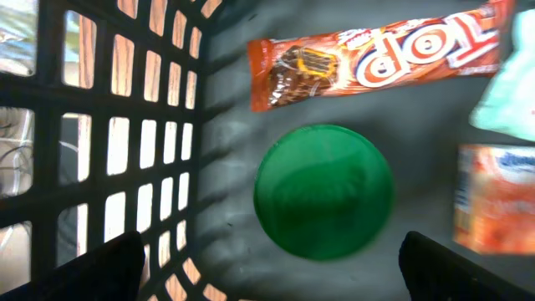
Suppose each object is pasted where the other one was. Is the small red packet @ (352, 62) now to the right or left of the pale green packet @ (504, 112)? Return JSON. Answer: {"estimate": "right"}
If an object sitting exactly at the photo's centre swapped places with the small red packet @ (352, 62), which way would that object move, right or left? Return JSON. Answer: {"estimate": "right"}
